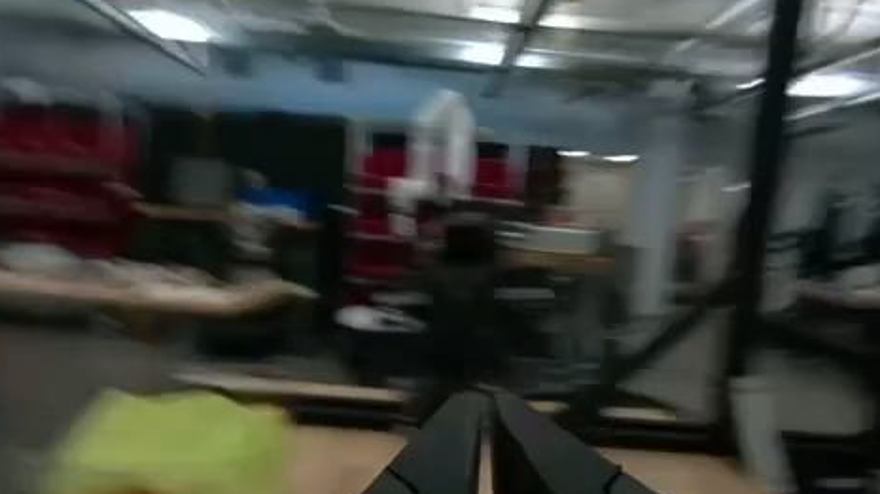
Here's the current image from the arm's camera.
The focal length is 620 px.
Query: what's the in-plane offset to the green cloth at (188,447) from the tool tip's line
a: left 20.3 centimetres, down 19.5 centimetres
b: right 20.3 centimetres, up 19.5 centimetres
c: right 20.3 centimetres, down 19.5 centimetres
d: left 20.3 centimetres, up 19.5 centimetres
Result: a
Query: What is the depth gap between the gripper fingertips and the green cloth, along the approach direction only?
a: 31.0 centimetres
b: 14.6 centimetres
Result: a
